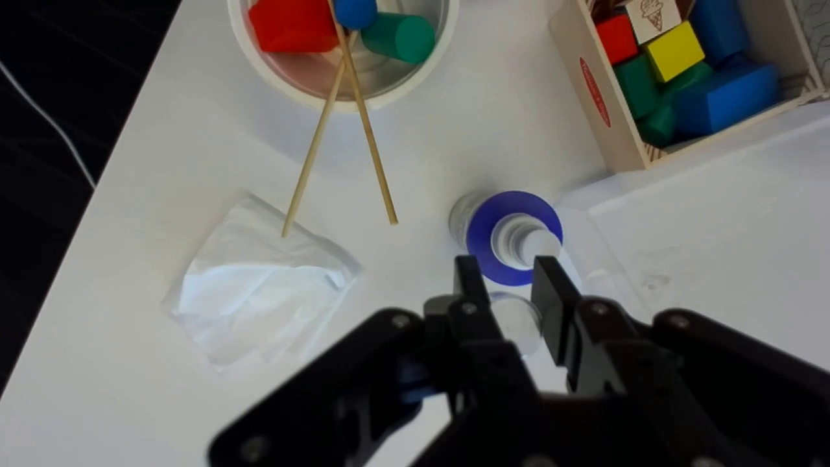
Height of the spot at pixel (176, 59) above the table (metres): 0.000
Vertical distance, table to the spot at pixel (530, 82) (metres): 0.000
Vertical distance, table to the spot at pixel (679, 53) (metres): 0.041
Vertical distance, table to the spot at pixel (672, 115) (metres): 0.026
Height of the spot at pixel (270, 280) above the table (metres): 0.016
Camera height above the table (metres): 0.388
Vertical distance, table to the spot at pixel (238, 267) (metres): 0.031
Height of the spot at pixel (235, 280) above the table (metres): 0.026
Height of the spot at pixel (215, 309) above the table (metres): 0.023
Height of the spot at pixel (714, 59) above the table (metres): 0.018
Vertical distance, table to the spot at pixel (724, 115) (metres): 0.050
